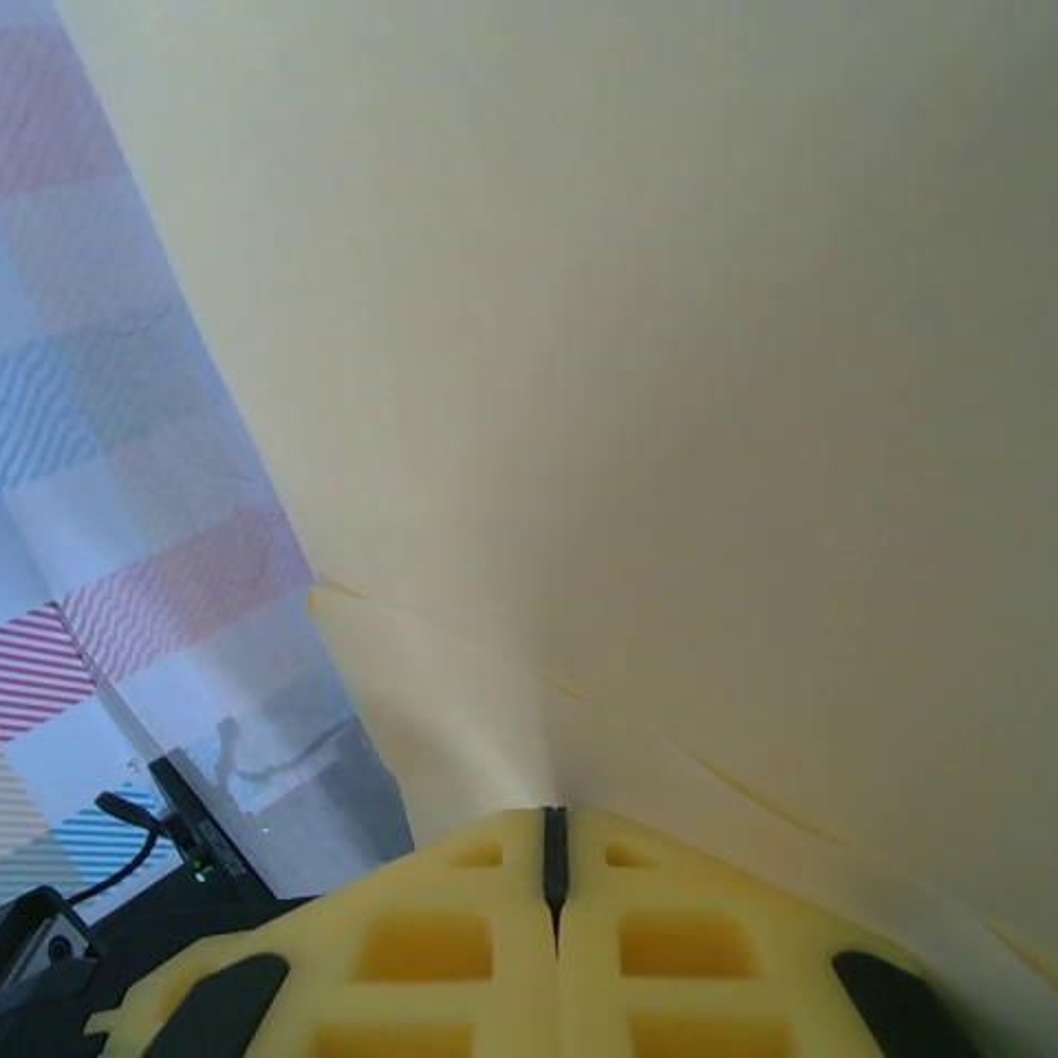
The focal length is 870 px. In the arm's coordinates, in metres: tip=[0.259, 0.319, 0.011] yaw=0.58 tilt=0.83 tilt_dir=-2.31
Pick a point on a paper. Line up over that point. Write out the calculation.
Paper: pixel (768, 369)
Where the gripper would land: (589, 832)
Gap right in the picture ≈ 0.015 m
Gap up in the picture ≈ 0.062 m
Picture right, in the arm's axes = (cos(yaw), sin(yaw)) = (cos(0.58), sin(0.58)) = (0.836, 0.548)
Picture up, in the arm's axes = (-sin(yaw), cos(yaw)) = (-0.548, 0.836)
Move = gap right × picture right + gap up × picture up = 0.015 × (0.836, 0.548) + 0.062 × (-0.548, 0.836) = (-0.021, 0.060) m
Goal = tip + move = (0.259, 0.319) + (-0.021, 0.060) = (0.238, 0.379) m
Length of the move = √((-0.021)² + 0.060²) = 0.064 m
Lined up to begin with (within 0.02 m)? 0.064 ≥ 0.02, so no
